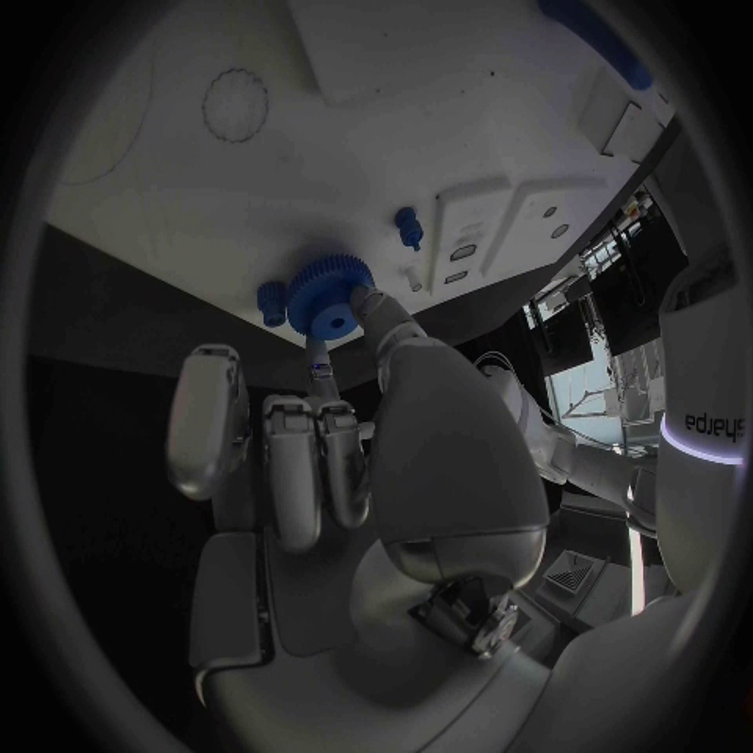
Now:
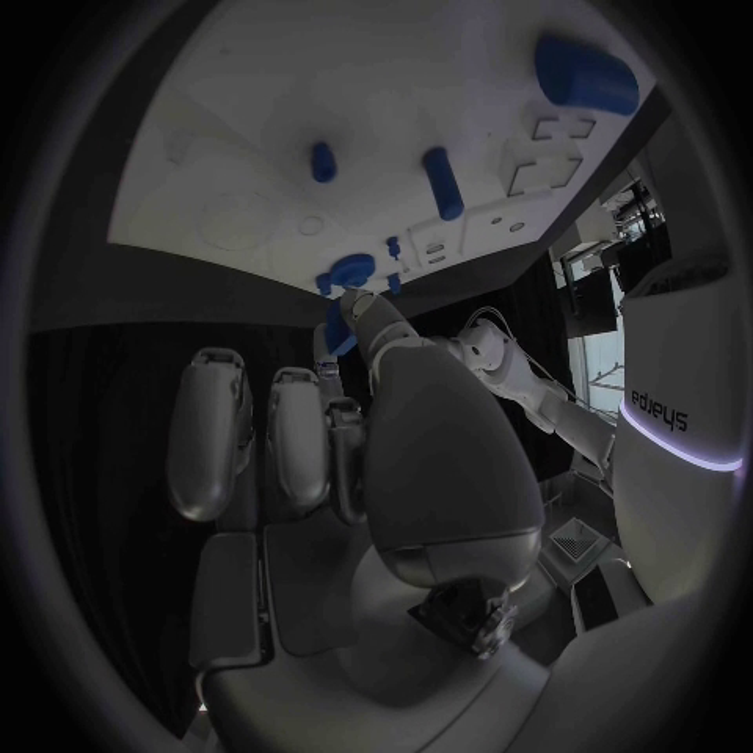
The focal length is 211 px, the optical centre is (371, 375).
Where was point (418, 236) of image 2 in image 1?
[453, 212]
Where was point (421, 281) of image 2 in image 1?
[422, 316]
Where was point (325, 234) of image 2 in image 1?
[278, 149]
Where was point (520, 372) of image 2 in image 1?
[534, 424]
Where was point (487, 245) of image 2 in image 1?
[515, 260]
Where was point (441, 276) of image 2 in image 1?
[442, 313]
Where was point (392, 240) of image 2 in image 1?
[412, 212]
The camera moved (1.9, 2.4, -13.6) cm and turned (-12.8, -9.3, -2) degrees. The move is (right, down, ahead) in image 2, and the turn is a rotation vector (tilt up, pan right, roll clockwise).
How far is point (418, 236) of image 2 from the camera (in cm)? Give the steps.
Same point in image 1: (453, 212)
Lens distortion: too large to triangulate
Depth by eye ≈ 21.5 cm
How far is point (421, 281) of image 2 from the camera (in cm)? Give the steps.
Same point in image 1: (422, 316)
Lens distortion: too large to triangulate
Depth by eye ≈ 40.6 cm
